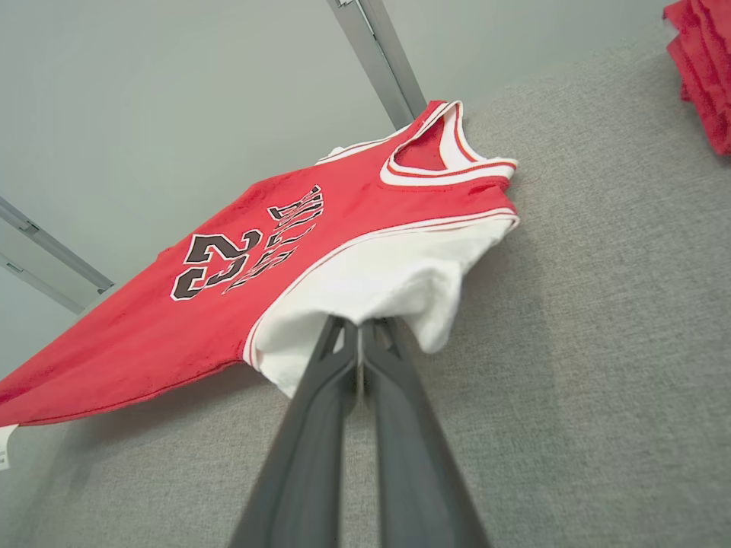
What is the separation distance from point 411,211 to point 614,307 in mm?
122

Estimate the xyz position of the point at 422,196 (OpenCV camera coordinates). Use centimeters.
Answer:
(3.7, -5.1, 24.8)

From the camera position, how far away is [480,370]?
0.167 m

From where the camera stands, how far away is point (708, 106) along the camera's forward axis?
0.175 metres

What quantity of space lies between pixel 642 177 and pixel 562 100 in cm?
11.3

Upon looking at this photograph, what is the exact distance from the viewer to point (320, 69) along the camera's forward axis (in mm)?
616

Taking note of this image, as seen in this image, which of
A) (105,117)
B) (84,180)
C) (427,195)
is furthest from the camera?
(84,180)

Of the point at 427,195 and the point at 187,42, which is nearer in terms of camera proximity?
the point at 427,195

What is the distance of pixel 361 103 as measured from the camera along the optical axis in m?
0.651

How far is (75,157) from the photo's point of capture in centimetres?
76.0

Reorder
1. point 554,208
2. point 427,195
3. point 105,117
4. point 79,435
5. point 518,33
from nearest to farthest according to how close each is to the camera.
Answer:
point 554,208, point 427,195, point 79,435, point 518,33, point 105,117

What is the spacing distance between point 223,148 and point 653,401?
0.765 m

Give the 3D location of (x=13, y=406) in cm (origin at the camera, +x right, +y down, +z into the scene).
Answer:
(-25.8, 9.7, 25.1)

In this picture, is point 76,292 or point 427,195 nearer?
point 427,195

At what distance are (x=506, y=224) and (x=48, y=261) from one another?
1177mm

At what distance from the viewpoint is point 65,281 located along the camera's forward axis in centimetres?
95.2

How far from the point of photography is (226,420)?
22.3 centimetres

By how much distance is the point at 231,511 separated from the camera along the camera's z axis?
18.5 centimetres

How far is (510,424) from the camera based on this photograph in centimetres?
14.8

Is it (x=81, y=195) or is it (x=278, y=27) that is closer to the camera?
(x=278, y=27)

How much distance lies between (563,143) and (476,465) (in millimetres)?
197

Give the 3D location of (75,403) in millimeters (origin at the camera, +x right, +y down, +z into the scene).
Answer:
(-192, 86, 233)

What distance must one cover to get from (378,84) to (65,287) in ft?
3.141
